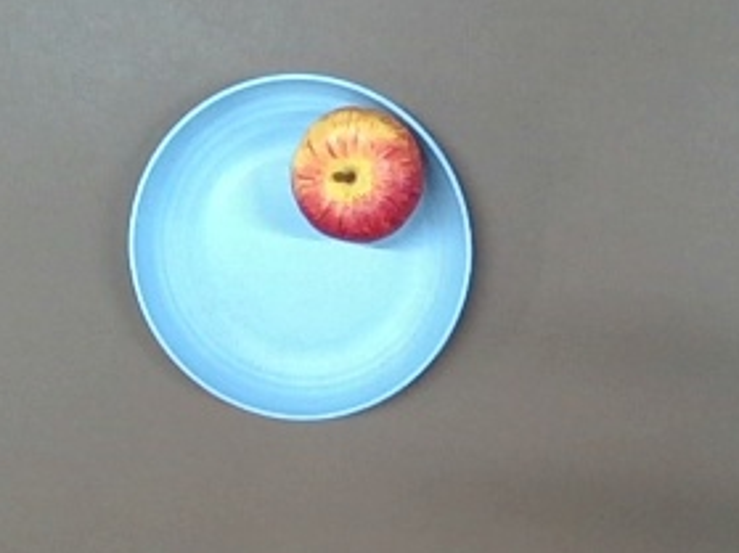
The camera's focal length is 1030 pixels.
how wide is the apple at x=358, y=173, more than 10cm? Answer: no
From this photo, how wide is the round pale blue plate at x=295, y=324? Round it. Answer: 20cm
